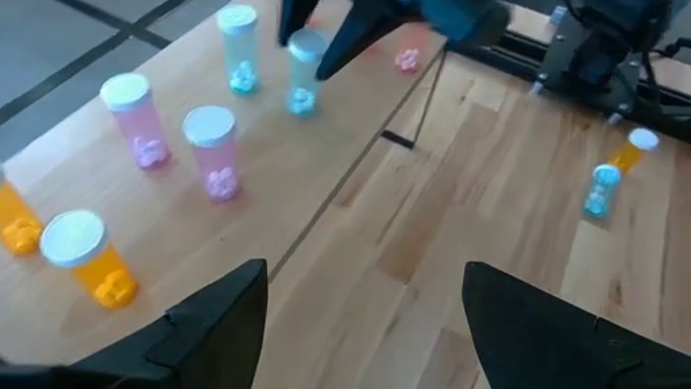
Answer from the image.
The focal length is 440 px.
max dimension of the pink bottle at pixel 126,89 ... 6.3 centimetres
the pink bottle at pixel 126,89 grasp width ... 2.4 centimetres
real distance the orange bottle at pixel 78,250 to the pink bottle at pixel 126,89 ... 10.6 centimetres
